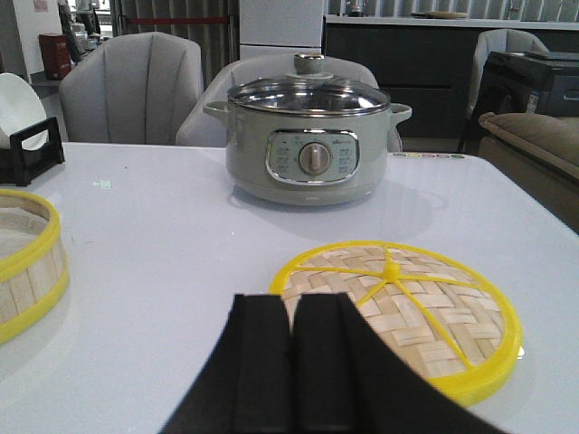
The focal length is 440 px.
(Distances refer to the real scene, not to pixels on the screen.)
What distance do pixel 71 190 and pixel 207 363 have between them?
0.657m

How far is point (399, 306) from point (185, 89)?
1.183 meters

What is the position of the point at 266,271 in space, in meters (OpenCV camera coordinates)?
(-0.022, 0.070, 0.479)

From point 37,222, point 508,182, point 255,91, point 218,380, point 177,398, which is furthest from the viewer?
point 508,182

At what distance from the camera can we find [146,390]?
0.330 meters

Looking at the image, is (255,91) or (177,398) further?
(255,91)

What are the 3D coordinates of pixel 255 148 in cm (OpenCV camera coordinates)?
(-4.1, -7.7, 58.9)

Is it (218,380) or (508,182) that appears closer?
(218,380)

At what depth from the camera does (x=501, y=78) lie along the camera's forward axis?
1974 mm

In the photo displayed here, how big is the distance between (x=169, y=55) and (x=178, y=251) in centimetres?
110.5

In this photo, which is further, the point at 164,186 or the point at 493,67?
the point at 493,67

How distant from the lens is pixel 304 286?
0.412m

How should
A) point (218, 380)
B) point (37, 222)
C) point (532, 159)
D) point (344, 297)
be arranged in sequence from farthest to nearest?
point (532, 159) > point (37, 222) > point (344, 297) > point (218, 380)

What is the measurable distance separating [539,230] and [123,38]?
4.549ft

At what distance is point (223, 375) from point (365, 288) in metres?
0.321

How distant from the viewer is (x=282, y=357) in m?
0.089

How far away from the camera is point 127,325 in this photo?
0.394 metres

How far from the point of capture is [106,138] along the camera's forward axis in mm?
1545

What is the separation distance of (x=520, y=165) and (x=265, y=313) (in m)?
1.526

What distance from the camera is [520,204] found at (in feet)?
2.195

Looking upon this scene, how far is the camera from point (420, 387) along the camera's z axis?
76 millimetres

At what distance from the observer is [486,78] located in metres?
2.124

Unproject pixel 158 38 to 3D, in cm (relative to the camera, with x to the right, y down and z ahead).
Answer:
(-41.9, -55.1, 147.1)
